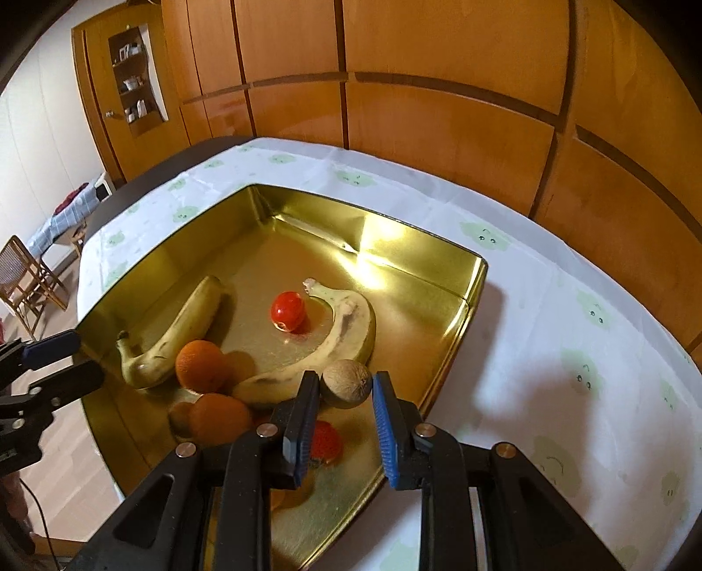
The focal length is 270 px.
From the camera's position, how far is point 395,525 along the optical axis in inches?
4.91

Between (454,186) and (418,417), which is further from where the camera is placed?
(454,186)

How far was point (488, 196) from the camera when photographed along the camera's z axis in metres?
0.351

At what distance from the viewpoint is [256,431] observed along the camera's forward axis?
0.250 ft

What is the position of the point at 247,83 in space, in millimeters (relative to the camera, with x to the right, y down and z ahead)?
(-274, -621, 523)

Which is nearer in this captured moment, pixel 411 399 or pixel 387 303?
pixel 411 399

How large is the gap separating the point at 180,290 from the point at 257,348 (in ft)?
0.416

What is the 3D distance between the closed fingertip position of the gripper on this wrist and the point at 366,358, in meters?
0.053

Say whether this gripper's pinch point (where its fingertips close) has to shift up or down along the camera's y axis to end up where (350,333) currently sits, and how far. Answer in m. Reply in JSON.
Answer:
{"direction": "up", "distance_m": 0.019}

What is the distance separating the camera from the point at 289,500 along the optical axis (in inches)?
5.35

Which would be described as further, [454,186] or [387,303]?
[454,186]

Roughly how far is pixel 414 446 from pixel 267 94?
763 mm

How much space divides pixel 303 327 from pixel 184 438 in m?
0.126

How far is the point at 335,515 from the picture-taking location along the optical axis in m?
0.128

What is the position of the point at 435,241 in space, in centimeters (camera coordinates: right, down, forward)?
(7.1, -5.2, 20.3)

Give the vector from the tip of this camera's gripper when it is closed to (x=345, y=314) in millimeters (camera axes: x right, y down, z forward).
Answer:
(-1, -31, 58)

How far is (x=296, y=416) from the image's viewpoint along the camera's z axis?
8.8 cm

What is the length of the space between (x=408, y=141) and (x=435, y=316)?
1.101ft

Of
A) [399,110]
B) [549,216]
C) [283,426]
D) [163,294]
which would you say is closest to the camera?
[283,426]

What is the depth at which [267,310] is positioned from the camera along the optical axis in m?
0.229

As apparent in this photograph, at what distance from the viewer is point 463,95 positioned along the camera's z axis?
0.873ft

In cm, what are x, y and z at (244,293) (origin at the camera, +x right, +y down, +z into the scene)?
(-9.6, -1.2, 24.3)

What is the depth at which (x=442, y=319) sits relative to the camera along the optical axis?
212mm

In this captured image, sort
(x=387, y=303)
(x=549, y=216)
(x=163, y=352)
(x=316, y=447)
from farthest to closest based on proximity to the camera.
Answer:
(x=549, y=216), (x=387, y=303), (x=163, y=352), (x=316, y=447)

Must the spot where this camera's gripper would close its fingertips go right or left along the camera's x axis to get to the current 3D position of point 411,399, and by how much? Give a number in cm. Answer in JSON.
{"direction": "right", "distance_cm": 4.4}

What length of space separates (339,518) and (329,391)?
0.092m

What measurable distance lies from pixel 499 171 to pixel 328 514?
438 mm
